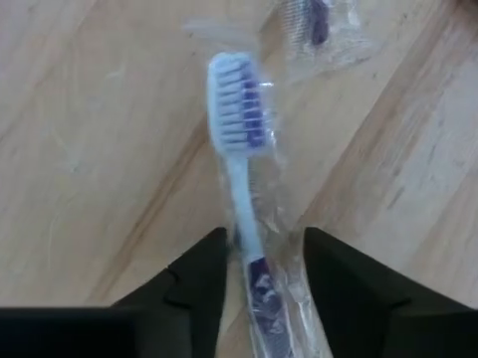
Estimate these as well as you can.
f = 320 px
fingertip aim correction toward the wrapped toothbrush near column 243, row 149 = left: 0.007 meters / up: 0.033 meters
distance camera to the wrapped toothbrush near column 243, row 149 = 0.091 meters
